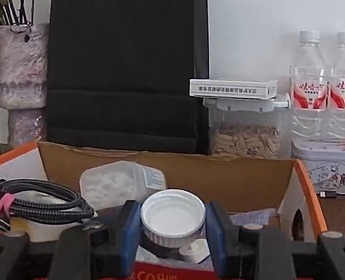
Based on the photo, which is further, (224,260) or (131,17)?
(131,17)

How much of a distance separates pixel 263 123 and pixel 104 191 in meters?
0.257

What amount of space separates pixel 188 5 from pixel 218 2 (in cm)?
12.5

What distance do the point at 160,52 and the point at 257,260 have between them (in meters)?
0.468

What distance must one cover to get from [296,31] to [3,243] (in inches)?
22.92

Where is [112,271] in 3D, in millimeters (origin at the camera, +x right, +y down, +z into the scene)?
(-16, 35, 92)

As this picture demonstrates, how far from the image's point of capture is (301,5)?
0.555 m

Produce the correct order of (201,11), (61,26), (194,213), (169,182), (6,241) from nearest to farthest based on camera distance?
(6,241) → (194,213) → (169,182) → (201,11) → (61,26)

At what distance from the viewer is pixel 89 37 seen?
55.4cm

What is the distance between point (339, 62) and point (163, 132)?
0.980 feet

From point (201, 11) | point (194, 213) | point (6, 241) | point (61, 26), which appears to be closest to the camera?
point (6, 241)

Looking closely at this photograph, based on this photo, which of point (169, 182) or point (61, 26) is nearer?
point (169, 182)

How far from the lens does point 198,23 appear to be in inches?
20.03

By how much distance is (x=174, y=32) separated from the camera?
1.660 ft

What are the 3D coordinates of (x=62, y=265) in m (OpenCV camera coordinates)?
(-0.024, 0.027, 0.074)

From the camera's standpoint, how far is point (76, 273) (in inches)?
2.81

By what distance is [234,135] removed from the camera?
512 millimetres

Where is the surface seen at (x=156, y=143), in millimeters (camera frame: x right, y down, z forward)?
(-24, 5, 550)

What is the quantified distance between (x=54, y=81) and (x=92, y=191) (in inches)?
11.45

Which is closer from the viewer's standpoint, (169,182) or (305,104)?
(169,182)

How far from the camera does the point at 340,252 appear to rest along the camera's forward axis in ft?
0.257

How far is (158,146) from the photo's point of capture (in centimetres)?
55.0

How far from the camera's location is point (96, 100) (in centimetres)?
56.8
